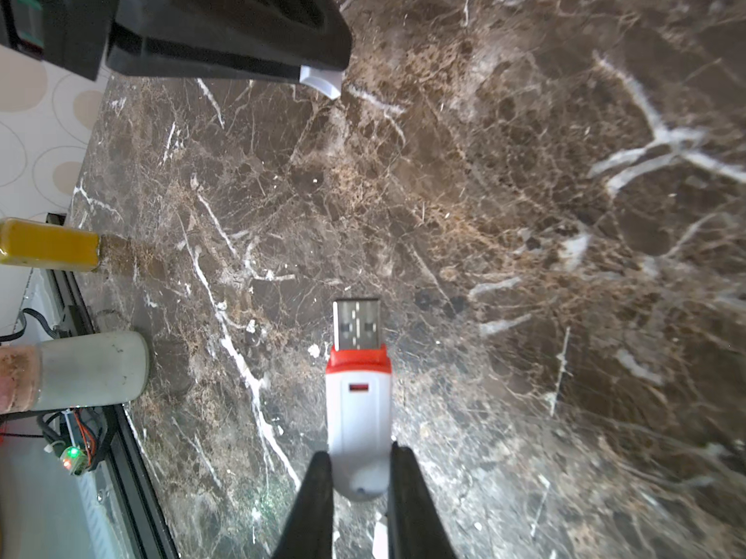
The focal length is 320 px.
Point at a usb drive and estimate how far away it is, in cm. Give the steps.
Pixel: (359, 371)
Endpoints: (326, 399), (391, 399)
Size in the image = 391 − 326 = 65 px
Actual size ≈ 1.7 cm
Depth = focal length × actual size / size in the image = 320 × 1.7 / 65 = 8.4 cm
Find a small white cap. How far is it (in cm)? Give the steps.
Pixel: (317, 78)
Endpoints: (299, 79), (340, 86)
Size in the image = √((340 − 299)² + (86 − 79)²) = 42 px
Actual size ≈ 1.7 cm
Depth = focal length × actual size / size in the image = 320 × 1.7 / 42 = 13.0 cm
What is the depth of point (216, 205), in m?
0.276
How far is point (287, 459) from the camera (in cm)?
21.0
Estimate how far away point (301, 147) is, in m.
0.227
